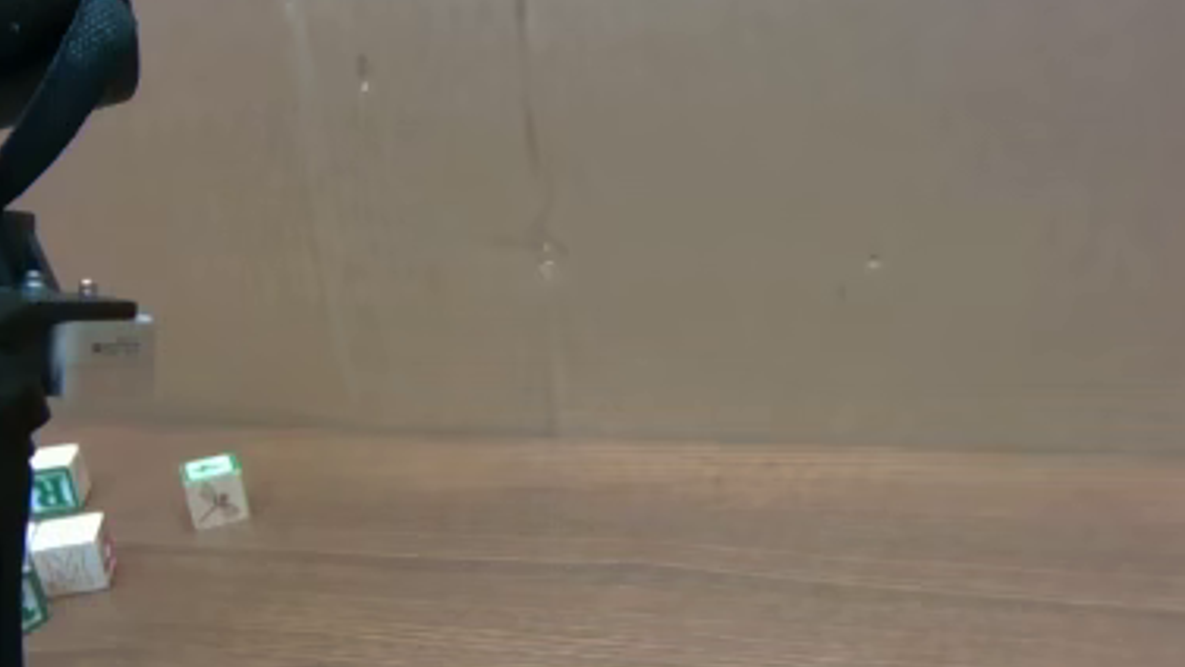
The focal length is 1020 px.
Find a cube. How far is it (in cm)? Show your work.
Location: (70, 542)
Edges: (65, 516), (78, 594)
Size in the image = √((78 − 65)² + (594 − 516)²) = 79 px
Physical size ≈ 4.0 cm
Distance from the camera = focal length × physical size / size in the image = 1020 × 4.0 / 79 = 51.6 cm
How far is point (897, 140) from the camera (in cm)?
54.9
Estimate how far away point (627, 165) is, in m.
0.58
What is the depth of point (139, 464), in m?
0.66
